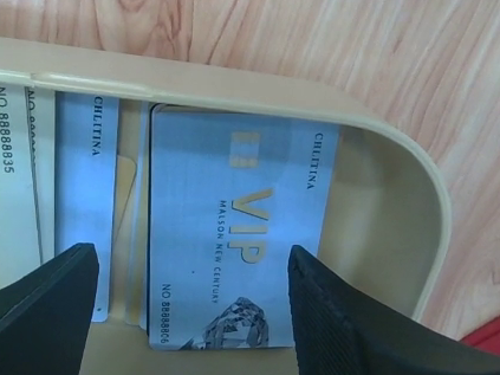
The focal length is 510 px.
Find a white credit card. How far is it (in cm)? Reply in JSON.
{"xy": [241, 167], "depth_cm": 15.3}
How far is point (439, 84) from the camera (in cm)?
15.9
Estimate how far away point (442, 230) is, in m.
0.13
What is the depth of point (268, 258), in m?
0.17
